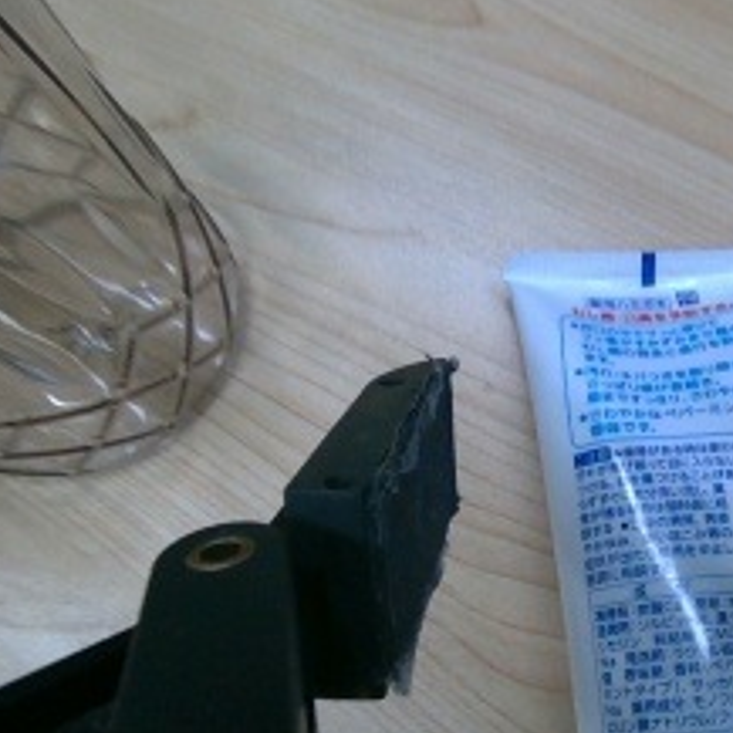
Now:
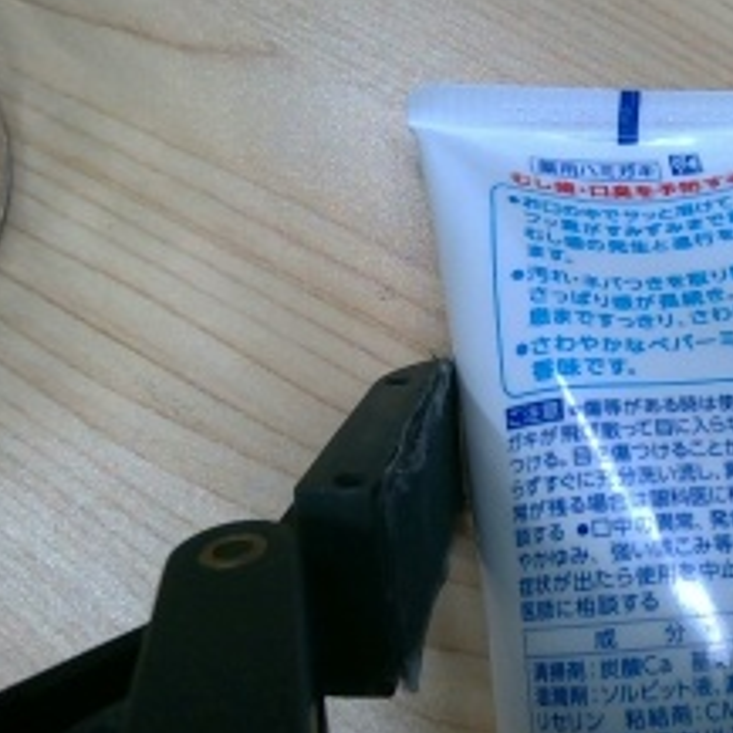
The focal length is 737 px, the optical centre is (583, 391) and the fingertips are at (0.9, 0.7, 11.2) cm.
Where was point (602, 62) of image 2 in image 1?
[631, 233]
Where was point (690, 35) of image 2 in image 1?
[690, 213]
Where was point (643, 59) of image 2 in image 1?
[659, 230]
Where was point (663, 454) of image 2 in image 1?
[674, 479]
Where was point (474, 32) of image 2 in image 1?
[545, 216]
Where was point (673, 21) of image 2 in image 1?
[678, 205]
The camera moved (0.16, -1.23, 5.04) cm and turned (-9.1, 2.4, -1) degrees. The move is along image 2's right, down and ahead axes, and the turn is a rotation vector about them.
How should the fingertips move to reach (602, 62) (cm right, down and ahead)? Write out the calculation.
Match in image 1: (631, 233)
Lens distortion: small
With the camera's turn undone = (631, 233) rotated by (9.1, -2.4, 1) degrees = (606, 106)
Shift in y = 106 - 62 = 44 px
Pixels from centre = 106 - 391 = -285 px
Depth = (focal length * move down - pixels from centre * move ahead) / shift = (737 * (-1.23) - (-285) * 5.04) / 44 = (-906.51 - (-1436.4)) / 44 = 529.89 / 44 = 12.0 cm
Right of the camera = (x - centre x) * depth / focal length = (602 - 583) * 12.0 / 737 = 0.3 cm
Down from the camera = (y - centre y) * depth / focal length = (62 - 391) * 12.0 / 737 = -5.4 cm
Offset = (right, down, depth) - fingertips = (0.3, -5.4, 12.0) - (0.9, 0.7, 11.2) = (-0.6, -6.1, 0.8) cm
Between the fingers? no
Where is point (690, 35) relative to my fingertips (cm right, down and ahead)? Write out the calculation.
Match in image 1: (690, 213)
Lens distortion: small
With the camera's turn undone = (690, 213) rotated by (9.1, -2.4, 1) degrees = (668, 86)
Shift in y = 86 - 35 = 51 px
Pixels from centre = 86 - 391 = -305 px
Depth = (focal length * move down - pixels from centre * move ahead) / shift = (737 * (-1.23) - (-305) * 5.04) / 51 = (-906.51 - (-1537.2)) / 51 = 630.69 / 51 = 12.4 cm
Right of the camera = (x - centre x) * depth / focal length = (690 - 583) * 12.4 / 737 = 1.8 cm
Down from the camera = (y - centre y) * depth / focal length = (35 - 391) * 12.4 / 737 = -6.0 cm
Offset = (right, down, depth) - fingertips = (1.8, -6.0, 12.4) - (0.9, 0.7, 11.2) = (0.9, -6.7, 1.2) cm
Between the fingers? no
